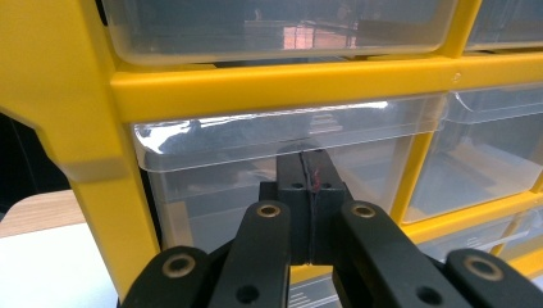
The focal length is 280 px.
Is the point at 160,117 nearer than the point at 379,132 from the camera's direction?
Yes

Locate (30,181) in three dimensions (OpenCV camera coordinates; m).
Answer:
(-1.113, 0.126, 1.270)

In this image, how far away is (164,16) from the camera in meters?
0.071

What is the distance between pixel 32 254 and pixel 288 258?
1.093ft

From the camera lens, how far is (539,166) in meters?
0.178

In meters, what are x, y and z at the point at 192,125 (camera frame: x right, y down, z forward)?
(-0.024, -0.009, 0.084)

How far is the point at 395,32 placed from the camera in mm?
95

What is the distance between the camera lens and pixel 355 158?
113 millimetres

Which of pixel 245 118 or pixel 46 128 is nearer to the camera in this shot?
pixel 46 128

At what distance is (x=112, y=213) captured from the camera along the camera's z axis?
0.084 meters

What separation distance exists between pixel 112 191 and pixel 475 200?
0.199 meters

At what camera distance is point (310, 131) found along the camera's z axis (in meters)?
0.099

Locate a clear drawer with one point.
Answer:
(256,167)

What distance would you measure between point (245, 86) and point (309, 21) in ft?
0.093

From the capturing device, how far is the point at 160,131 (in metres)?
0.081

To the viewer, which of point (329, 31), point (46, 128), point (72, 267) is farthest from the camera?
point (72, 267)

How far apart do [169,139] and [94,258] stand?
10.44 inches

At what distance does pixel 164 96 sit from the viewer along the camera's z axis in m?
0.074
